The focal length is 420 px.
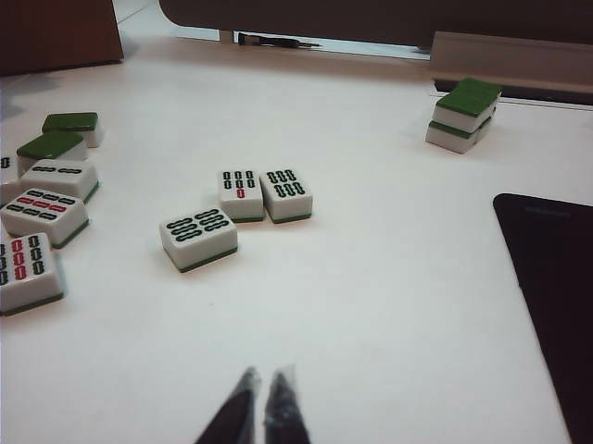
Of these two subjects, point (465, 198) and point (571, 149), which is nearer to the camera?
point (465, 198)

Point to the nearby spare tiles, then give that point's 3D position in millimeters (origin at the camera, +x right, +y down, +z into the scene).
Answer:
(236, 208), at (-51, -11, 319)

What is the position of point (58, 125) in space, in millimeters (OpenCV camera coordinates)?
(-230, -92, 397)

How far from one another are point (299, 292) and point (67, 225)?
16.9 cm

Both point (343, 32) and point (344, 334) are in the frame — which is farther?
point (343, 32)

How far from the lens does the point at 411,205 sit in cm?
36.2

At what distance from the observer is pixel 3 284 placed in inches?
9.34

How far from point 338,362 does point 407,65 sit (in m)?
0.558

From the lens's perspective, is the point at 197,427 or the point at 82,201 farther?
the point at 82,201

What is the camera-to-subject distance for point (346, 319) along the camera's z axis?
0.260 meters

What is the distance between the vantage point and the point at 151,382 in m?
0.221

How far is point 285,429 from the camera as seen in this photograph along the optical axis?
0.078 metres

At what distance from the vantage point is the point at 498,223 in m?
0.348

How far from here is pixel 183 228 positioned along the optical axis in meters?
0.284

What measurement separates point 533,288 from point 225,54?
0.555 metres

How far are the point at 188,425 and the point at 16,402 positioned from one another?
87mm

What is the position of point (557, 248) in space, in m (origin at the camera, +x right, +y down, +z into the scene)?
(0.193, 0.019, 0.323)

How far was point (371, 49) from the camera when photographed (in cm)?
72.2
